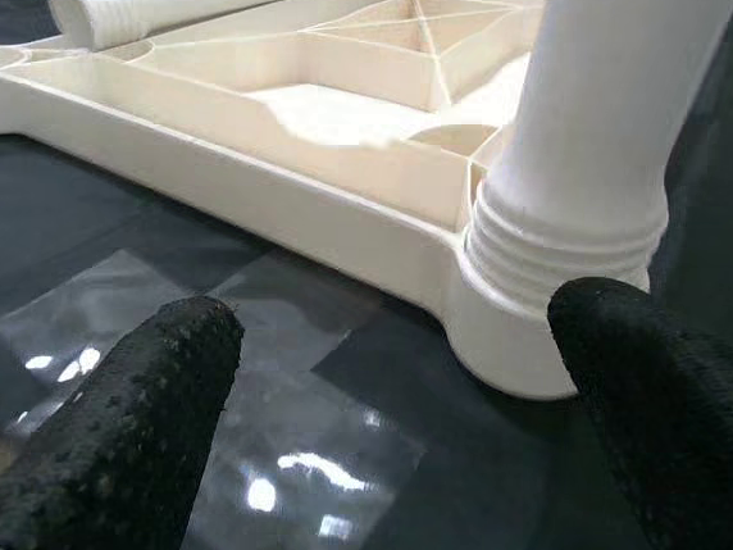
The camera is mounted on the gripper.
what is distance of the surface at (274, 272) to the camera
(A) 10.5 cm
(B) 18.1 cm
(B) 18.1 cm
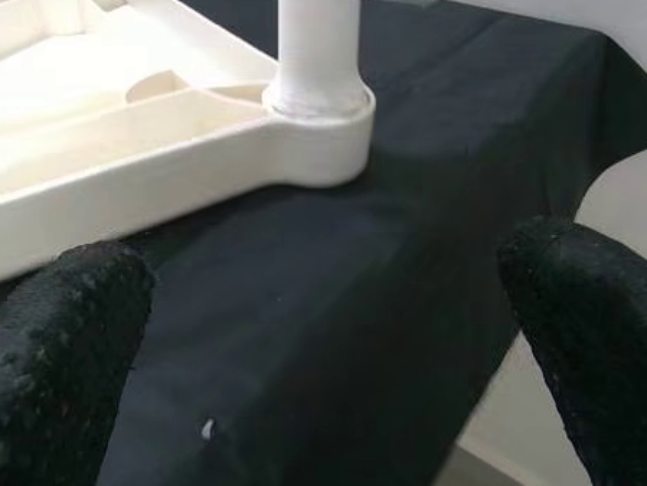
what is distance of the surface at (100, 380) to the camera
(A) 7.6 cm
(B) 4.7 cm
(A) 7.6 cm
